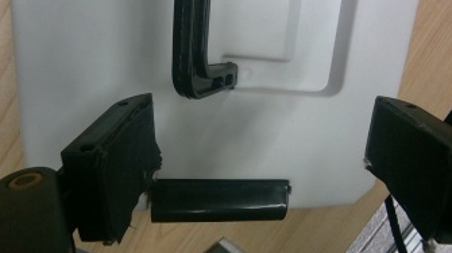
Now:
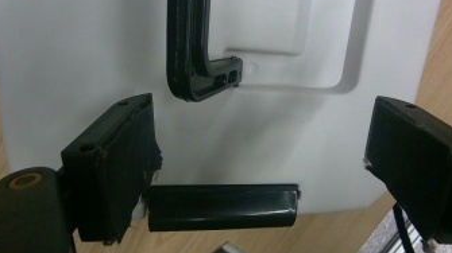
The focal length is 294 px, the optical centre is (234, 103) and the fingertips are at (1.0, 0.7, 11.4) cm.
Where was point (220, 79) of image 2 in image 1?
[218, 81]
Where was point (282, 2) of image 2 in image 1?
[273, 14]
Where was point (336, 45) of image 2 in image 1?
[323, 52]
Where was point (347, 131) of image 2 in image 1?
[335, 132]
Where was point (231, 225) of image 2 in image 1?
[228, 217]
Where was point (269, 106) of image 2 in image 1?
[263, 108]
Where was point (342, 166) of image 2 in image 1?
[330, 163]
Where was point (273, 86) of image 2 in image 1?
[266, 89]
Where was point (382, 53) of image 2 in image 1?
[365, 60]
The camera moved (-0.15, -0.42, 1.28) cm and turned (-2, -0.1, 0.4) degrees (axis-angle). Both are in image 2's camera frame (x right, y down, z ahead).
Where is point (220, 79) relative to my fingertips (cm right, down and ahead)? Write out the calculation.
Same point in image 1: (218, 81)
Lens distortion: small
Without the rotation = (218, 81) rotated by (2, 0.1, -0.4) degrees = (218, 71)
Disparity in y = 71 - 79 = -8 px, too small to triangulate
Depth by eye ≈ 10.2 cm
Right of the camera = (x - centre x) · depth / focal length = (220 - 234) · 10.2 / 294 = -0.5 cm
Down from the camera = (y - centre y) · depth / focal length = (79 - 103) · 10.2 / 294 = -0.8 cm
Offset = (right, down, depth) - fingertips = (-0.5, -0.8, 10.2) - (1.0, 0.7, 11.4) = (-1.5, -1.5, -1.2) cm
Is that point where the fingertips would close? no
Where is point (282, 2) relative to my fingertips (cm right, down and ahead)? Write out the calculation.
Same point in image 1: (273, 14)
Lens distortion: small
Without the rotation = (273, 14) rotated by (2, 0.1, -0.4) degrees = (273, 2)
Disparity in x = 273 - 282 = -9 px, too small to triangulate
Depth by eye ≈ 11.9 cm
Right of the camera = (x - centre x) · depth / focal length = (282 - 234) · 11.9 / 294 = 1.9 cm
Down from the camera = (y - centre y) · depth / focal length = (2 - 103) · 11.9 / 294 = -4.1 cm
Offset = (right, down, depth) - fingertips = (1.9, -4.1, 11.9) - (1.0, 0.7, 11.4) = (0.9, -4.8, 0.5) cm
Is that point where the fingertips would close? no
